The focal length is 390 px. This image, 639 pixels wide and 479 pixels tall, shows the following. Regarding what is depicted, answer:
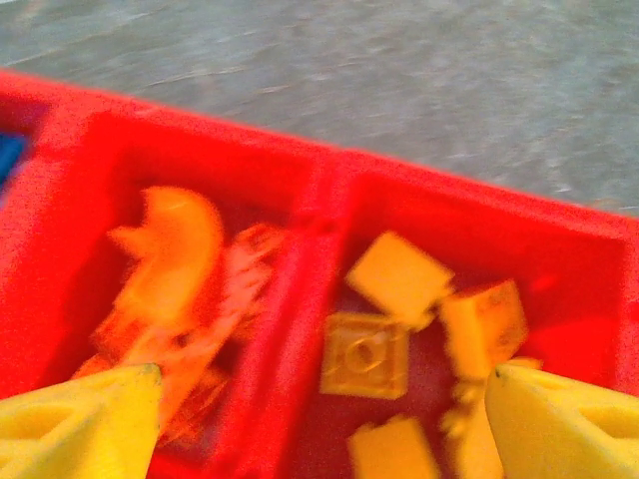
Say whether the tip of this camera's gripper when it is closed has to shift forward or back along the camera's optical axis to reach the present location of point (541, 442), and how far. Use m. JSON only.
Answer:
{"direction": "back", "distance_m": 0.022}

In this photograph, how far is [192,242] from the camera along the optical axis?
0.562ft

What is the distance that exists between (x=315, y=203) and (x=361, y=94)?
0.450 ft

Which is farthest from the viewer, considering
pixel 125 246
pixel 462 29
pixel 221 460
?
pixel 462 29

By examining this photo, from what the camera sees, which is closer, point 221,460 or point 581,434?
point 581,434

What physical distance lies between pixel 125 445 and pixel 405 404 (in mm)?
149

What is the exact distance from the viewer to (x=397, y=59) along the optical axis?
264mm

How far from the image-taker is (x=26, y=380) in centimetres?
17.3

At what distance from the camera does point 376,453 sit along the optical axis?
0.173m

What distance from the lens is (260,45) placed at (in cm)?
27.6

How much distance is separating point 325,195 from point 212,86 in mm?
165

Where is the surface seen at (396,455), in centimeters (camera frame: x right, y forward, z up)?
(3.2, 17.1, -9.7)

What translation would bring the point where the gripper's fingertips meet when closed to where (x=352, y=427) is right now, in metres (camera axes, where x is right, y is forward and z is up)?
(0.014, 0.101, -0.060)

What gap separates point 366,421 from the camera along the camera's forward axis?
7.64 inches

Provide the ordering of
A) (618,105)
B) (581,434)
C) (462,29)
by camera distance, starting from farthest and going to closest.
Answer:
(462,29), (618,105), (581,434)

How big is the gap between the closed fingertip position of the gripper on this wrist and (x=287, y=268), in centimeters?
5.7

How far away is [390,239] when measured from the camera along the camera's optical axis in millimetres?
190

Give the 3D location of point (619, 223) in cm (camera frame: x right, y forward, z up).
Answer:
(10.8, 14.1, 0.5)

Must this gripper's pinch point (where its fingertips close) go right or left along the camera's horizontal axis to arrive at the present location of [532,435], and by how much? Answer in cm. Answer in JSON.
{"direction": "right", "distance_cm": 4.0}

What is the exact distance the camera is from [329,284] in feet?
0.474

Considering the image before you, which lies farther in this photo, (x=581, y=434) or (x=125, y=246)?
(x=125, y=246)

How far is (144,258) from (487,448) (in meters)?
0.168

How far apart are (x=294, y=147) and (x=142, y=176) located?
0.327 feet

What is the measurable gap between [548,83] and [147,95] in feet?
0.883

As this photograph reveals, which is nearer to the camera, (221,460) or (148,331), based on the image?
(221,460)

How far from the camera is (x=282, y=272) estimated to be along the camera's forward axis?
144mm

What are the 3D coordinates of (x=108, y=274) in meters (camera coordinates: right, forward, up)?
(-0.115, 0.208, -0.021)
